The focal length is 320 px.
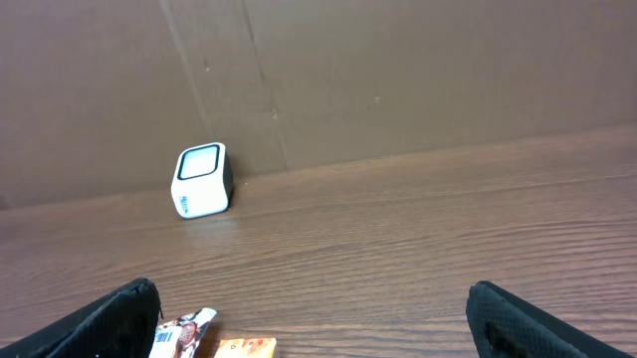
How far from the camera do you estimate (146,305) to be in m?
0.088

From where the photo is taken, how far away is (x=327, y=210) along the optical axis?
19.30 inches

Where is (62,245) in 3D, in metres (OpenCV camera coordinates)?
(-0.445, 0.118, 0.561)

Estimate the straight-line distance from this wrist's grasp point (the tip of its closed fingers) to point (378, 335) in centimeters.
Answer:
22.3

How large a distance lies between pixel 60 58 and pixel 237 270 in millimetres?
567

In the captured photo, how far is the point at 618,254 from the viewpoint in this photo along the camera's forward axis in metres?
0.311

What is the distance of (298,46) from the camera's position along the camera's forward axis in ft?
1.818

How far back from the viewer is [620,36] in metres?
0.491

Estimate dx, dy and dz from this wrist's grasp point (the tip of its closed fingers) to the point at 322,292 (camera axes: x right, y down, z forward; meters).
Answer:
(0.008, 0.088, 0.248)

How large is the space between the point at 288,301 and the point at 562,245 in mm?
294

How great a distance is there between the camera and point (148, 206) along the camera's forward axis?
2.106 ft

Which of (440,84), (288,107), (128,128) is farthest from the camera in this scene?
(128,128)

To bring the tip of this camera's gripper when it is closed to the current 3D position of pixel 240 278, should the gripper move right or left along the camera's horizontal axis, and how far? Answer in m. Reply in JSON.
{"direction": "left", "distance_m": 0.091}

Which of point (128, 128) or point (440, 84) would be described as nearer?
point (440, 84)

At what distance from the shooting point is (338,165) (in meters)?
0.632

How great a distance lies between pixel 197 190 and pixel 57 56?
0.404 metres

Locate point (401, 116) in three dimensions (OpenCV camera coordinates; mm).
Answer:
(156, -111, 587)

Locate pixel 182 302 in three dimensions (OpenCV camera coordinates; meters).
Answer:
(-0.153, 0.144, 0.370)

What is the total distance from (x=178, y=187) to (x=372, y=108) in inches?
14.31

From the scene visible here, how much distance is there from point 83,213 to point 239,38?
0.492 meters

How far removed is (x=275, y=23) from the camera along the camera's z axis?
54.2 centimetres

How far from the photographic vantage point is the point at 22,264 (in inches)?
20.88

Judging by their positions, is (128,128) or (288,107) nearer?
(288,107)

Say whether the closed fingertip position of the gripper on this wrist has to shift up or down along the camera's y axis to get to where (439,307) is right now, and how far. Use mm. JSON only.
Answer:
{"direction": "down", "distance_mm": 86}

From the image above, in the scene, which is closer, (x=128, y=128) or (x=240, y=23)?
(x=240, y=23)

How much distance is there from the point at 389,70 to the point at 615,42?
342mm

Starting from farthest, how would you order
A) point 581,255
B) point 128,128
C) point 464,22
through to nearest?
1. point 128,128
2. point 464,22
3. point 581,255
